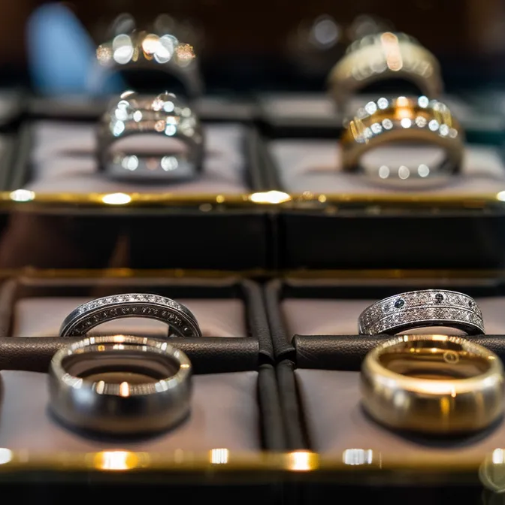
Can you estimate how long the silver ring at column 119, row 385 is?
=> 2.1 cm
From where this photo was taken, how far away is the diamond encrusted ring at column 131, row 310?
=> 31.2 cm
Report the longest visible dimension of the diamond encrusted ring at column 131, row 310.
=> 2.1 cm
